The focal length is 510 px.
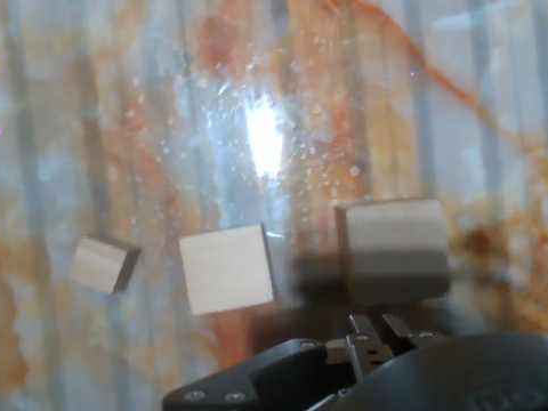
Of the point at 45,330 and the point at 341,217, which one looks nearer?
the point at 341,217

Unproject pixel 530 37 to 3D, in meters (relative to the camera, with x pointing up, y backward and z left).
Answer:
(0.117, -0.357, -0.179)

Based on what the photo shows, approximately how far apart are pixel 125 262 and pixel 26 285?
0.081m

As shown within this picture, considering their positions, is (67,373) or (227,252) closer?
(227,252)

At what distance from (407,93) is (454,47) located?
4.6 centimetres

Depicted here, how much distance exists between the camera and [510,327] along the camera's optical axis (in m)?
0.361

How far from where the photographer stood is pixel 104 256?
0.330m

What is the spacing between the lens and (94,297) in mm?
360

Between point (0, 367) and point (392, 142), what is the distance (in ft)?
1.022

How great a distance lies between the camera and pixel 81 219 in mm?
359

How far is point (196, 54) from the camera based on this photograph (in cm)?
35.7

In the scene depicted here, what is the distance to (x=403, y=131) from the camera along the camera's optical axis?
0.358m

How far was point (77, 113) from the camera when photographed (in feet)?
1.174

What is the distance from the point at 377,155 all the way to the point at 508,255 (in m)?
0.116

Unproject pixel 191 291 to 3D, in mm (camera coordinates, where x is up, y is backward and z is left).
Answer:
(-52, -313, 50)

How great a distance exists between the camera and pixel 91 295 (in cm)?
36.0

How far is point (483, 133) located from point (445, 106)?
32 mm

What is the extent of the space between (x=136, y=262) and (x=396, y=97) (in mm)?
213

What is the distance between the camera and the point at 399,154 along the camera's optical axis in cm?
35.8

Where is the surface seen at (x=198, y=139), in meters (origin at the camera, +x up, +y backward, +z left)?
(0.045, -0.358, 0.052)

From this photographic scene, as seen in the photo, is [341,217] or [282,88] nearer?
[341,217]
